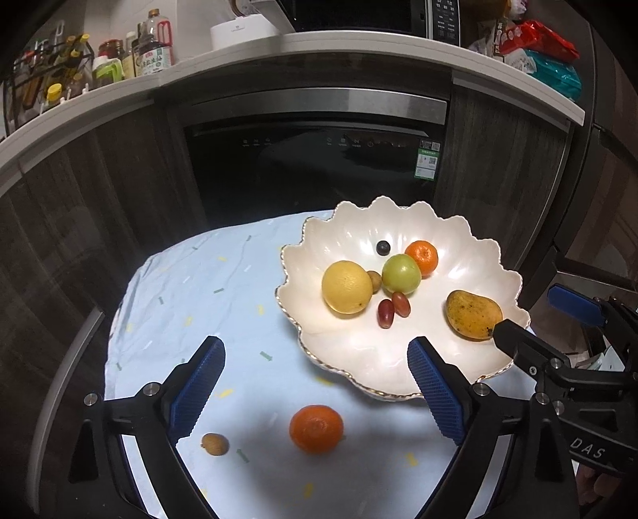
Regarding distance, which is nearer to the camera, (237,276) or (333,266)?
(333,266)

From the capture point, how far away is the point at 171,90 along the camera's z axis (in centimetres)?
38.3

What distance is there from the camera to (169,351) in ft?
0.799

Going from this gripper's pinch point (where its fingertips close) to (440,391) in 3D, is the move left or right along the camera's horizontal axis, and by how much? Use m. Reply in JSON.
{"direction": "right", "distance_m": 0.046}

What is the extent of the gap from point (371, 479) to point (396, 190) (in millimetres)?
510

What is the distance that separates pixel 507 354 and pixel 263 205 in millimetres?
591

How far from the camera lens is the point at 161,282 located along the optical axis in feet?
1.054

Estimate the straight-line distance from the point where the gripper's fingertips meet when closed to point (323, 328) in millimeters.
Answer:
126

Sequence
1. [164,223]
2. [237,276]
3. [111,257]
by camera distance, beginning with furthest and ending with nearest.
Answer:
1. [164,223]
2. [111,257]
3. [237,276]

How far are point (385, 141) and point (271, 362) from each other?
436 millimetres

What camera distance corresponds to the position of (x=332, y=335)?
25.0cm

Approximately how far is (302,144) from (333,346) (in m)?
0.412

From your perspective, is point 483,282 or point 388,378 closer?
point 388,378

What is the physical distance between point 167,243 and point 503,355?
0.710 m

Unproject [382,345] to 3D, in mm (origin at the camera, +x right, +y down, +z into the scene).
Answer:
(71, 79, 246)

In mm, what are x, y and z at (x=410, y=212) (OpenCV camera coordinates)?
(140, -87, 340)

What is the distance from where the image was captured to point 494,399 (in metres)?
0.058

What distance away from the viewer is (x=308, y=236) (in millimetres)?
300

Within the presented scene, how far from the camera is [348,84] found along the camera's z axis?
1.162 feet

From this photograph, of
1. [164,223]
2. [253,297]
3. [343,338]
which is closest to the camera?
[343,338]

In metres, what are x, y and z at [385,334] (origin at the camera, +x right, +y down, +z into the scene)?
(0.076, 0.069, 0.256)

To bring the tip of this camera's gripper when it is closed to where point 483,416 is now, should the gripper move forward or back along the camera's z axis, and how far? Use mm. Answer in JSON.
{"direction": "back", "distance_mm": 78}

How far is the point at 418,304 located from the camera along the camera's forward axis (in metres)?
0.282

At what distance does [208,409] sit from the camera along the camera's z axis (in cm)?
20.1

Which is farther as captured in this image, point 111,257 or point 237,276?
point 111,257

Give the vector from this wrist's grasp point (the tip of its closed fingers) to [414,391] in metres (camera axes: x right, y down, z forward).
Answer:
(0.082, 0.065, 0.045)

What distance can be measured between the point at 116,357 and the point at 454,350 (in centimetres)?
41.1
